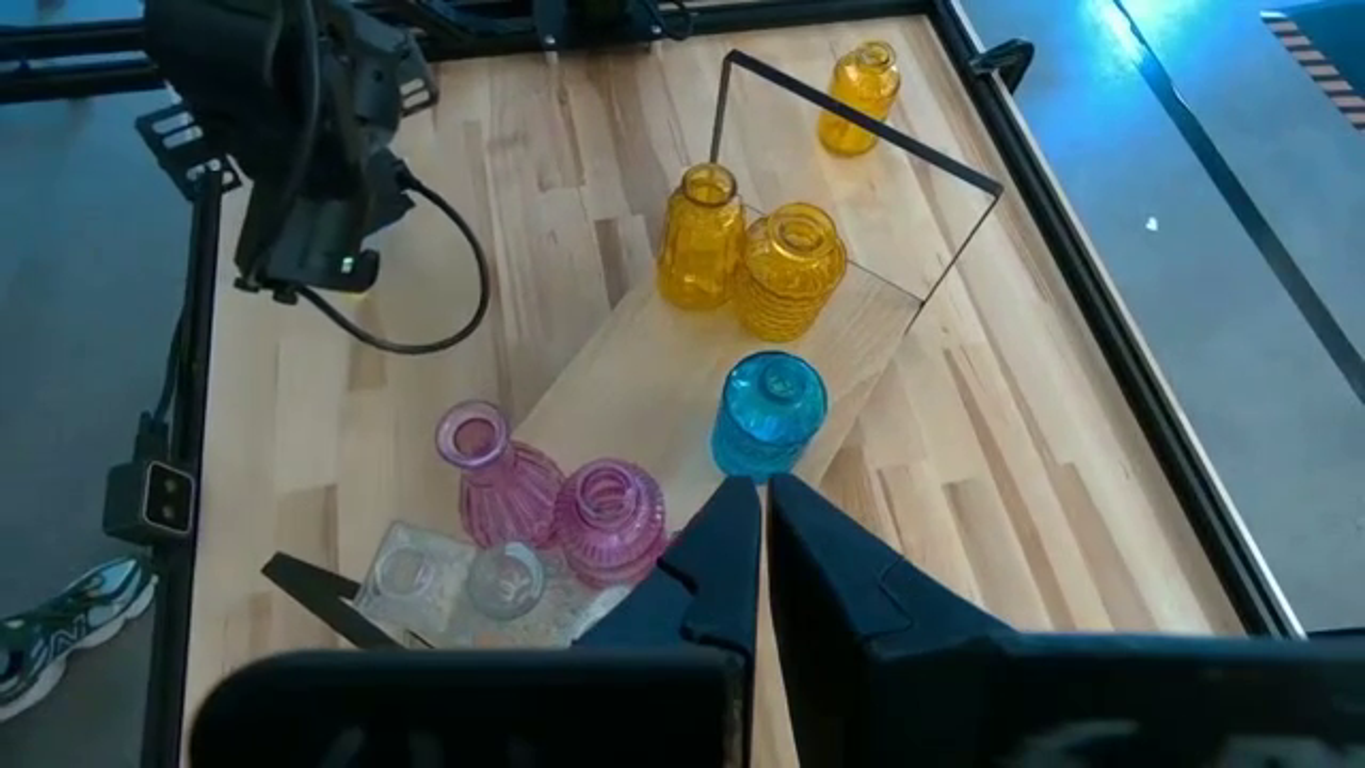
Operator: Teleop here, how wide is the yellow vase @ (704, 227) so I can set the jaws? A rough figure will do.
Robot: 54mm
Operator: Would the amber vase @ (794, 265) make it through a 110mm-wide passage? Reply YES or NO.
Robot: YES
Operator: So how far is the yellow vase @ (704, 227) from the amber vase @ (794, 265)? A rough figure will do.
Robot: 64mm
